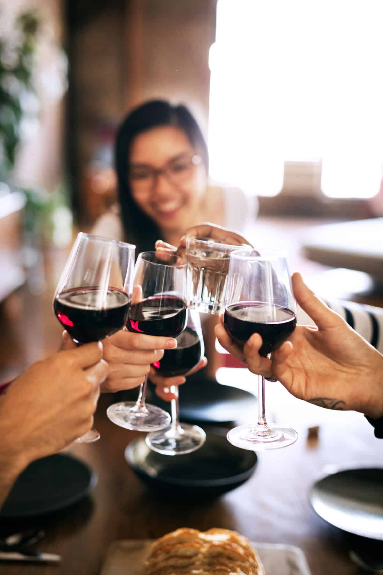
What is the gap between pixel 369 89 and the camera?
7.92 m

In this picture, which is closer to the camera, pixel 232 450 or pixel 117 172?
pixel 232 450

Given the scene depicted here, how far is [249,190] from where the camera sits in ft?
27.9

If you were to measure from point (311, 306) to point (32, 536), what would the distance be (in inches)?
21.3

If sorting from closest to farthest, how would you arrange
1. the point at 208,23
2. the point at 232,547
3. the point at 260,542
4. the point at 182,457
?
the point at 232,547 < the point at 260,542 < the point at 182,457 < the point at 208,23

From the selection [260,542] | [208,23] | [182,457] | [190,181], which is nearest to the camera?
[260,542]

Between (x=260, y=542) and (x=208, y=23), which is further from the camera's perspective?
(x=208, y=23)

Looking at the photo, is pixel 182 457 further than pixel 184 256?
Yes

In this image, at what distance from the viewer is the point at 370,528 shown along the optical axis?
88 centimetres

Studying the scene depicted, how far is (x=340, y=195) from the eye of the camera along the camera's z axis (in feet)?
28.5

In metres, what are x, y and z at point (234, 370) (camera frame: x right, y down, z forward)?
(0.12, 0.23, 1.56)

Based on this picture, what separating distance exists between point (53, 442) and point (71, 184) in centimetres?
711

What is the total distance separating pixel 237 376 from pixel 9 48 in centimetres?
355

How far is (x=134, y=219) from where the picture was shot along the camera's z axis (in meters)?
2.06

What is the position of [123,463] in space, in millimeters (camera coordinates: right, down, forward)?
(-130, 335, 1068)

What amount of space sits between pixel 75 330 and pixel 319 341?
373 millimetres

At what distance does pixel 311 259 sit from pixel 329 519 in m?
2.66

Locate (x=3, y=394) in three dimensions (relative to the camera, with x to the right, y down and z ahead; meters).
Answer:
(-0.22, 0.13, 0.66)

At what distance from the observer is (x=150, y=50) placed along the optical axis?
6.51 m

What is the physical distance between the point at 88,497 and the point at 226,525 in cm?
24

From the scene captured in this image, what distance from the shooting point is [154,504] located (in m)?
0.94

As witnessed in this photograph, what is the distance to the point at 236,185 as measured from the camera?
3.36 metres

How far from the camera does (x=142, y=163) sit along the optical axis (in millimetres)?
1845
